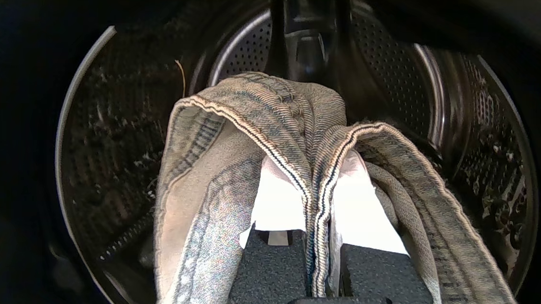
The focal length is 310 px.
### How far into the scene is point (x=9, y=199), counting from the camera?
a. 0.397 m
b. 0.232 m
b

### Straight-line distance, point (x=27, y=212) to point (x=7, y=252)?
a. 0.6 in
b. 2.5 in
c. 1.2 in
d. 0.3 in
c

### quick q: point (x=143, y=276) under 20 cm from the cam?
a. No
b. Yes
a

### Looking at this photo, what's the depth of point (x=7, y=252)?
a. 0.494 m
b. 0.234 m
b

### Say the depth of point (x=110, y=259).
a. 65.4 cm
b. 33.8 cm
b

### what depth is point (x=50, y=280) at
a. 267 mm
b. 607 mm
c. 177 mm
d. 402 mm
a

